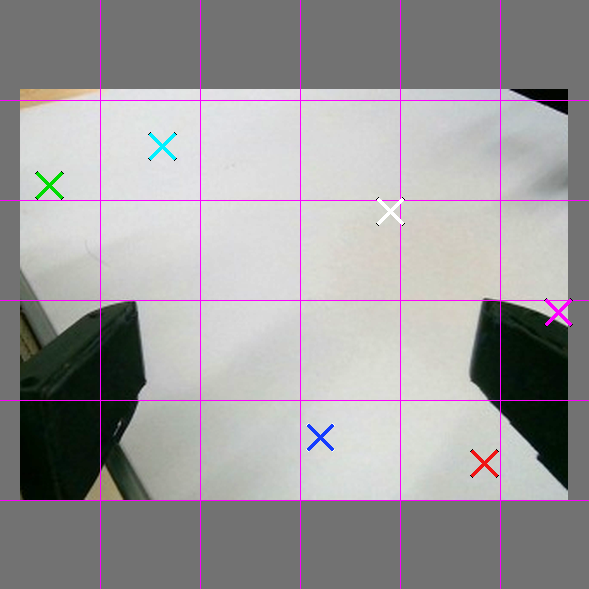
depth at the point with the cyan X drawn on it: 32.3 cm
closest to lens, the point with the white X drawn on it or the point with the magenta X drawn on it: the point with the magenta X drawn on it
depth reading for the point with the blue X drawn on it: 18.9 cm
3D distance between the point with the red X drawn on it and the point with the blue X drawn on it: 8.5 cm
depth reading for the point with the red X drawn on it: 19.5 cm
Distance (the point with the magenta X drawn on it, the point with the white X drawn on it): 14.0 cm
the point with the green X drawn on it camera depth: 27.1 cm
